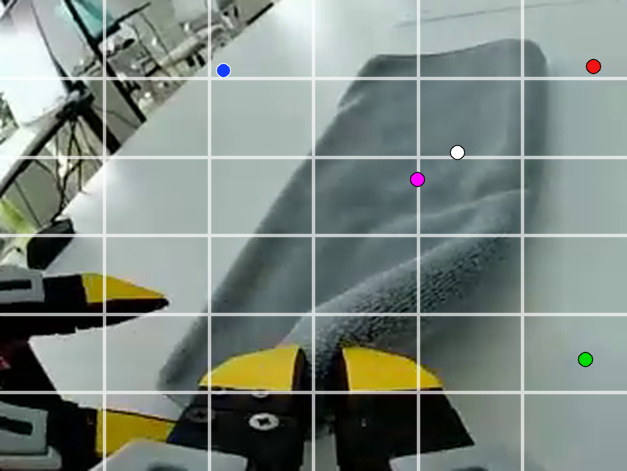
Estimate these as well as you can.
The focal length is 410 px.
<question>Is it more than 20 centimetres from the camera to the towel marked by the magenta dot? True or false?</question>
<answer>True</answer>
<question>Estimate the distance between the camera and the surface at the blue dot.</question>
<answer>Approx. 69.8 centimetres</answer>
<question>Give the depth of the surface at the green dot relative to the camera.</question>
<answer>Approx. 15.7 centimetres</answer>
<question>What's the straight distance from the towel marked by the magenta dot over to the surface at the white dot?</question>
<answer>Approx. 3.5 centimetres</answer>
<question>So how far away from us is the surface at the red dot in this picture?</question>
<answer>Approx. 26.8 centimetres</answer>
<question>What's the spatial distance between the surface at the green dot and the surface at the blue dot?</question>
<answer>Approx. 71.7 centimetres</answer>
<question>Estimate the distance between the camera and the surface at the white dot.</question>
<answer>Approx. 26.3 centimetres</answer>
